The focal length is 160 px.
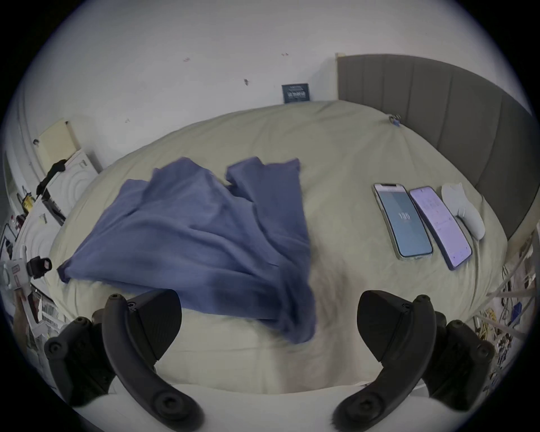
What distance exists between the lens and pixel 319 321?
137 mm

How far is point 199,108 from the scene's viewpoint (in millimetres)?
855

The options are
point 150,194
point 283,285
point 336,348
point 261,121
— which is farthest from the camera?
point 261,121

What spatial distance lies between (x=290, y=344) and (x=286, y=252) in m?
0.11

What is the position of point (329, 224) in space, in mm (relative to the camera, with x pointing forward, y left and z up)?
(209, -81, -11)

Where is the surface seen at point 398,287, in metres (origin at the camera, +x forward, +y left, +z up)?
(0.138, -0.153, -0.086)

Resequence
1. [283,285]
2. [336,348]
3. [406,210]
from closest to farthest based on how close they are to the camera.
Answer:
[336,348] < [283,285] < [406,210]

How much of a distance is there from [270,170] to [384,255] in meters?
0.25

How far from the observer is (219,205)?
27.3 cm

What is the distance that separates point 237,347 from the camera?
127mm

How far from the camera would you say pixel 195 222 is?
0.840ft

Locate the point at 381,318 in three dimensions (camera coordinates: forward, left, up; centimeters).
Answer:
(6.5, -6.4, -5.9)

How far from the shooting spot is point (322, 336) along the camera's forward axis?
0.413ft

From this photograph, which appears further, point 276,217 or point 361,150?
point 361,150

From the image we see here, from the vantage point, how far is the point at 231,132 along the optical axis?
51.0 centimetres

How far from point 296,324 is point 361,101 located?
889 millimetres

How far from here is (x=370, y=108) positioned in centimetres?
48.1

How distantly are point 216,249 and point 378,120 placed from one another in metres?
0.58

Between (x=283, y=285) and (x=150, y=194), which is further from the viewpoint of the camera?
(x=150, y=194)

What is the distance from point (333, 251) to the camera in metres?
0.18

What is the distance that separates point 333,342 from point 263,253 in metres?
0.14

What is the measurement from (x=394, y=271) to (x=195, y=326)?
0.816ft

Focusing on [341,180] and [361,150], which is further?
[361,150]
